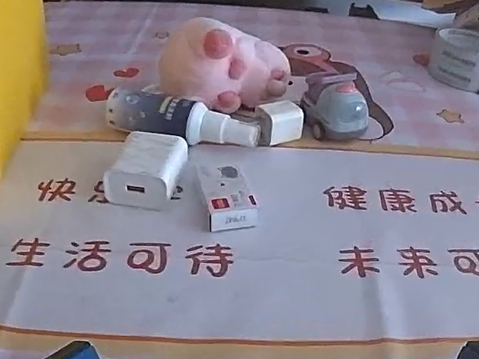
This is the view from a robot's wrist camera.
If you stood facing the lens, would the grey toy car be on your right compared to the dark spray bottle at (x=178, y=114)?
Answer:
no
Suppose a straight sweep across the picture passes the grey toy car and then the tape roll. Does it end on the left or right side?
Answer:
right
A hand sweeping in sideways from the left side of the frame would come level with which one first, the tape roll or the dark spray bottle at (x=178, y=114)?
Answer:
the dark spray bottle
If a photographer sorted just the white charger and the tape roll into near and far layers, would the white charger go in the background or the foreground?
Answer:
the foreground
